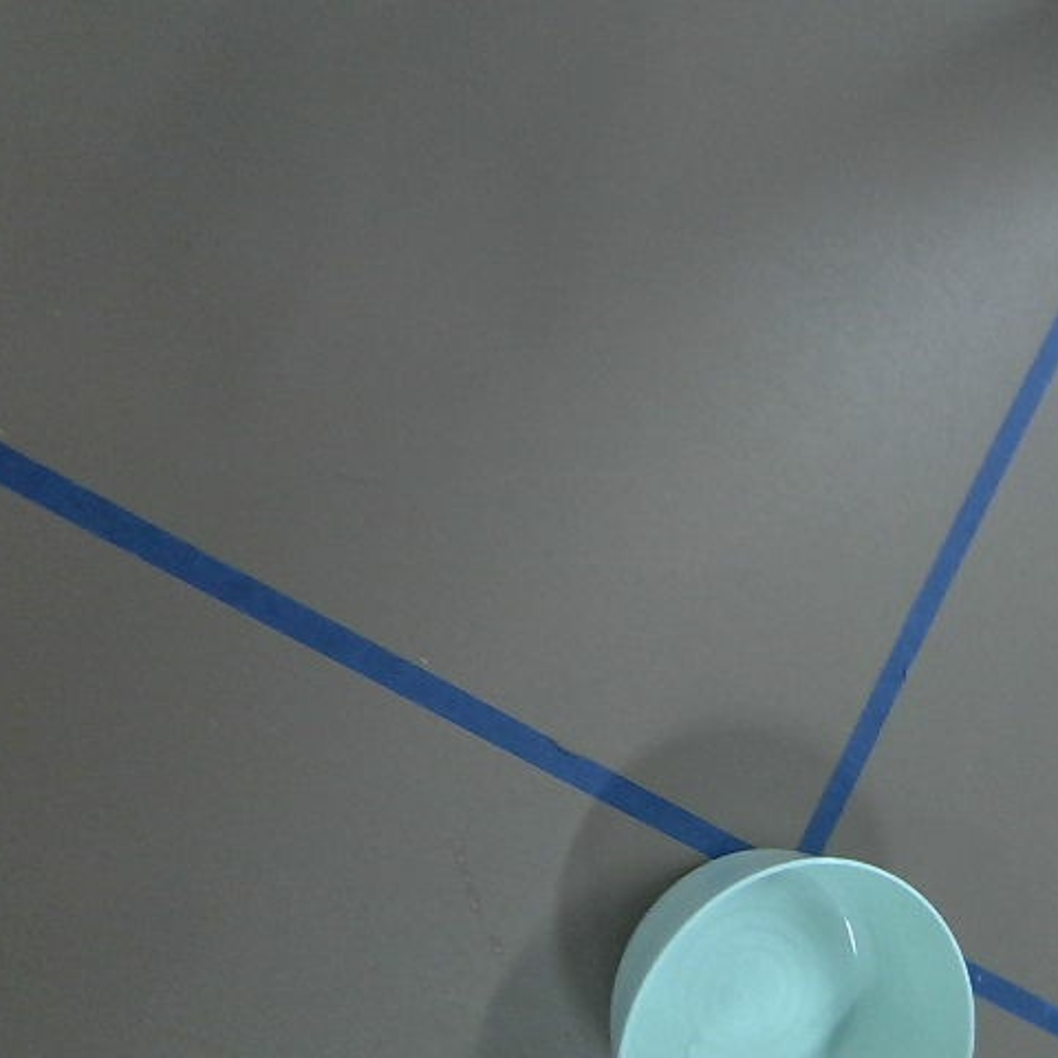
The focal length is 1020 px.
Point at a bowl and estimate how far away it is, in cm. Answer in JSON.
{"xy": [776, 953], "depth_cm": 34.6}
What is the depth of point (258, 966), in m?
0.300
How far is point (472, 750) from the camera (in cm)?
31.8
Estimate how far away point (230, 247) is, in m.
0.294
